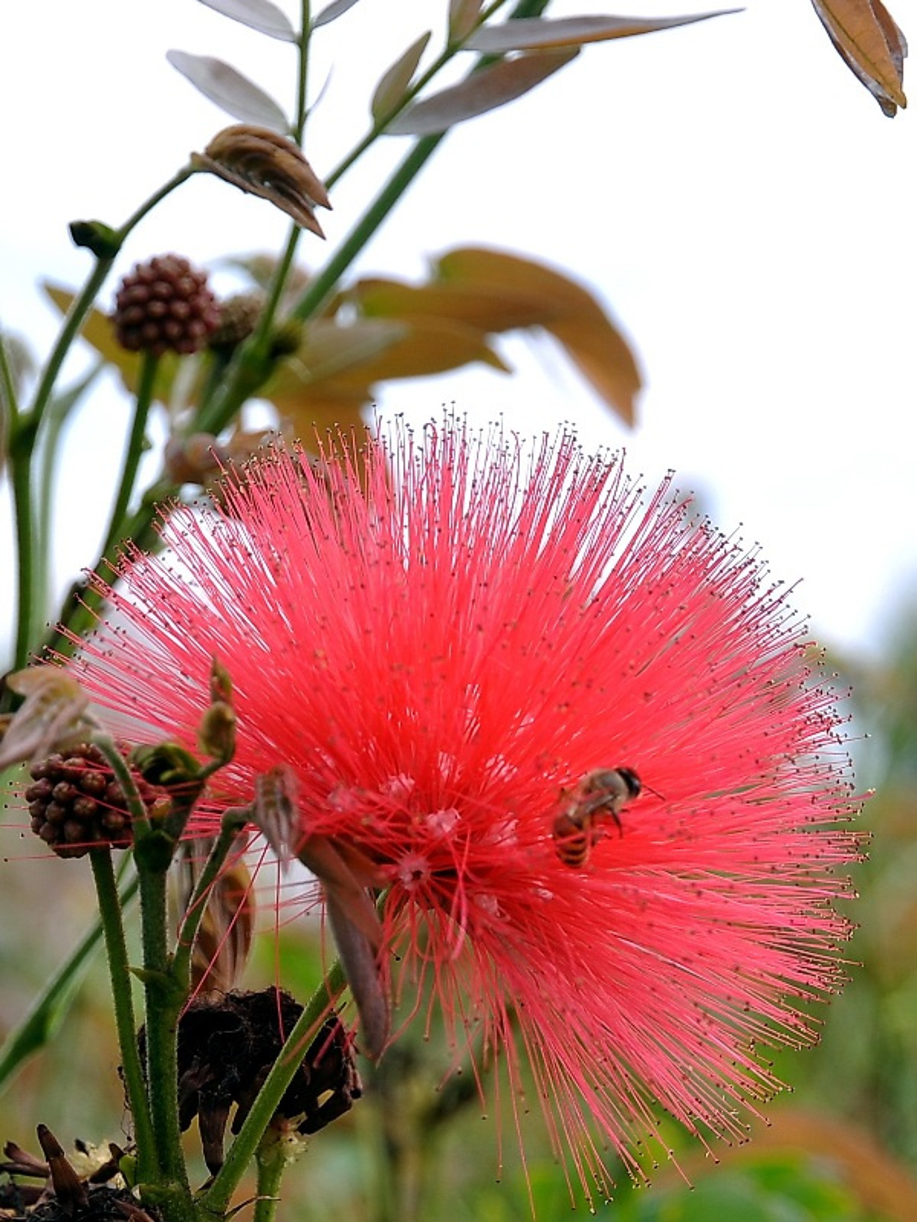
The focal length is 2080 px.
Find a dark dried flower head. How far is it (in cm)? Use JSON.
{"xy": [246, 1062], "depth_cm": 19.7}
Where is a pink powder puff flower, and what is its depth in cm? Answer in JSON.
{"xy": [499, 746], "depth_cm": 20.5}
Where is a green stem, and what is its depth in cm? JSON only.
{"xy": [123, 1007], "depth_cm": 19.1}
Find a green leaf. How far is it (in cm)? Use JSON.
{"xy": [572, 31], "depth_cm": 21.6}
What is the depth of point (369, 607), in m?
0.20
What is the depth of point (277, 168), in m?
0.20
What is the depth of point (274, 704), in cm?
20.0
